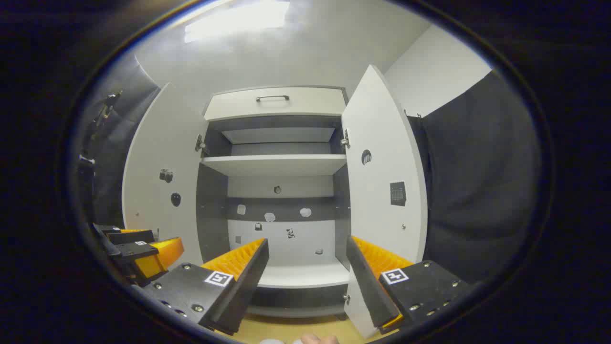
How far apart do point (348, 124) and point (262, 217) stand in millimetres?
549

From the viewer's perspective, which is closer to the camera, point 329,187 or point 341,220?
point 341,220

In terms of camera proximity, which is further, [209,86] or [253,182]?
[209,86]

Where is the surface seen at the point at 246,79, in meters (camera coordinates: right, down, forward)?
(-0.759, -1.378, 1.460)

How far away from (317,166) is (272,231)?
38.4cm

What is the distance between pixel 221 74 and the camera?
1.185 m

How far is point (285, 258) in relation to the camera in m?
0.597

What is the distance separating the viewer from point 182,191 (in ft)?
0.982

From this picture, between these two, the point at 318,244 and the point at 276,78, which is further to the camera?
the point at 276,78

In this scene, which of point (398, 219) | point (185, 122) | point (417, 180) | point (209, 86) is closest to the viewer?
point (417, 180)

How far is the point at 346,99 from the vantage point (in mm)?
501

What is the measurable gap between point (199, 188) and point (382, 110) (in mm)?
552

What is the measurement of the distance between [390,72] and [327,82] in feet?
3.255

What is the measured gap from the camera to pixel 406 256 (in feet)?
0.573

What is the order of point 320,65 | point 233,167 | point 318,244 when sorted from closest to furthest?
point 233,167 → point 318,244 → point 320,65

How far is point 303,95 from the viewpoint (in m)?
0.490

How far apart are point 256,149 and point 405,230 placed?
27.51 inches

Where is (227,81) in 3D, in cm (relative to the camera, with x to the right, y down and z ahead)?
(-98.8, -133.1, 139.0)

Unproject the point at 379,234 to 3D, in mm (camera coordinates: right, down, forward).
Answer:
(153, 140, 276)

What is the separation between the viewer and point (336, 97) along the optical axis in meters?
0.502

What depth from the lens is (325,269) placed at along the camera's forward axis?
1.732 feet

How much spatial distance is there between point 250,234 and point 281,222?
0.160 metres

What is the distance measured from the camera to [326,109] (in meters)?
0.471
